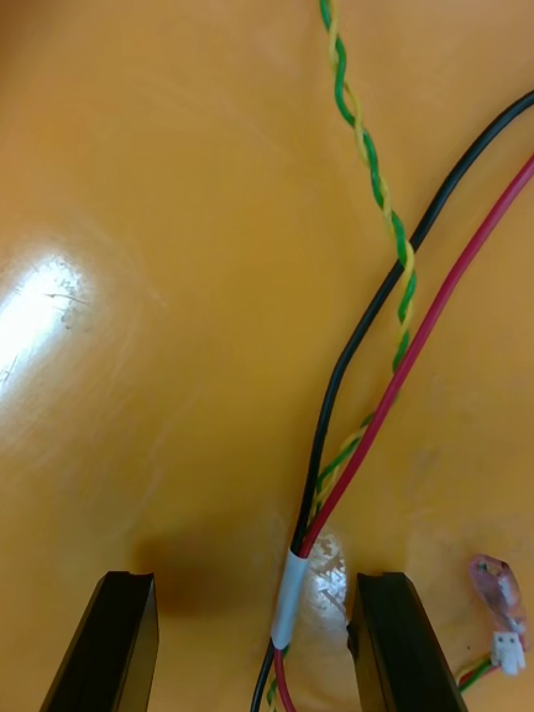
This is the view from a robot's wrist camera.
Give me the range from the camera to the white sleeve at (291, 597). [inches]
approximately 4.0 inches
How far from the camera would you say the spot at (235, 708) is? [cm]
approximately 11.7 centimeters
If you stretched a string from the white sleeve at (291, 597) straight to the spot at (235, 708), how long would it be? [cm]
approximately 4.1 centimeters
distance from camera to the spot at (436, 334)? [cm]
approximately 8.7 centimeters
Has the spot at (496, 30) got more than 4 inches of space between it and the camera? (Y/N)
N
